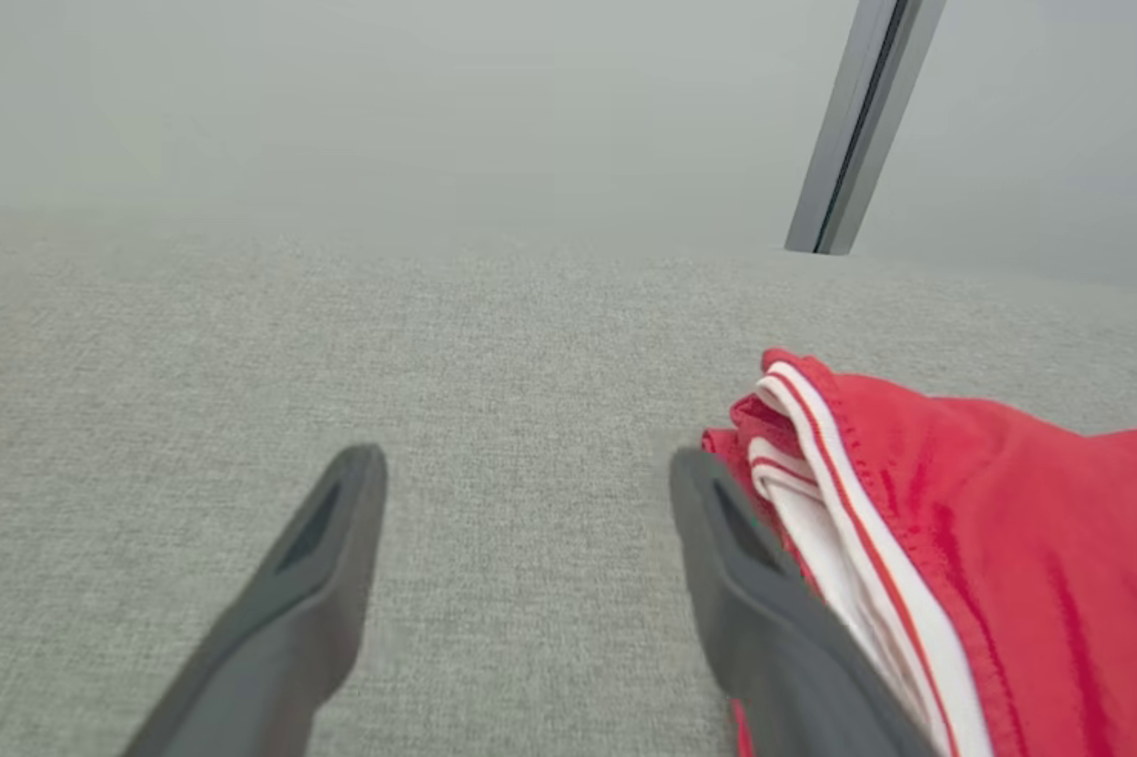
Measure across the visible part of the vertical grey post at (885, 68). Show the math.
Physical size ≈ 6.3 cm
Opposite edges: (844, 53), (915, 79)
Size in the image = sqrt((915 - 844)^2 + (79 - 53)^2) = 76 px
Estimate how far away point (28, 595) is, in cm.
17.8
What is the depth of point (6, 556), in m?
0.186
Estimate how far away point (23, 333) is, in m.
0.270
